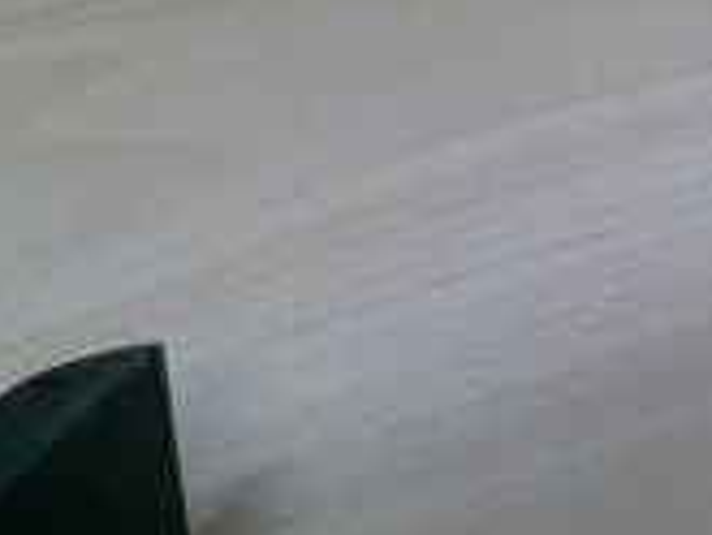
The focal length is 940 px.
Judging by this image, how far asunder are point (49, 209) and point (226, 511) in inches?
1.88

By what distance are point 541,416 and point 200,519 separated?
0.125 feet

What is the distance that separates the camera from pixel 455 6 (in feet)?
0.44

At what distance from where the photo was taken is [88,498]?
7.7 cm

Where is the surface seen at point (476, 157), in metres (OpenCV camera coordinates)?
(0.016, -0.014, 0.120)

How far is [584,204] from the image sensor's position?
0.373 feet

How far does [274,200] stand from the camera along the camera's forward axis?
0.12 m

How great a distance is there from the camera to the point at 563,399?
0.333 feet

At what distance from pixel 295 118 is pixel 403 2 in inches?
0.95

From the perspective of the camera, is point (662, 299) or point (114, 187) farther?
point (114, 187)

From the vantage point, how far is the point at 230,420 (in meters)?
0.11

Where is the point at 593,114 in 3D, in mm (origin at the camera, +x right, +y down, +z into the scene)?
(31, -20, 120)

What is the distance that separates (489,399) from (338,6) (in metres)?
0.06

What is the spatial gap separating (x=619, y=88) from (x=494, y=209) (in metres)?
0.03

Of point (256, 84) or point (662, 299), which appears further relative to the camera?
point (256, 84)

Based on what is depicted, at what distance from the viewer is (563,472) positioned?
0.10 metres

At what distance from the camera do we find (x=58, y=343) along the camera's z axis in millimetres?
118

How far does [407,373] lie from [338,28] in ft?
0.18

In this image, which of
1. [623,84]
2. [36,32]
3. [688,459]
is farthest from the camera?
[36,32]

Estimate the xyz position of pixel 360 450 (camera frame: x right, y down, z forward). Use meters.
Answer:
(0.001, 0.020, 0.104)

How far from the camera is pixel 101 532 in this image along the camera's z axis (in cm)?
7.9

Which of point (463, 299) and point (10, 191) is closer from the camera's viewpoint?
point (463, 299)

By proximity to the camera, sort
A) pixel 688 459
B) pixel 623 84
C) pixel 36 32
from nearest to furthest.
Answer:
1. pixel 688 459
2. pixel 623 84
3. pixel 36 32
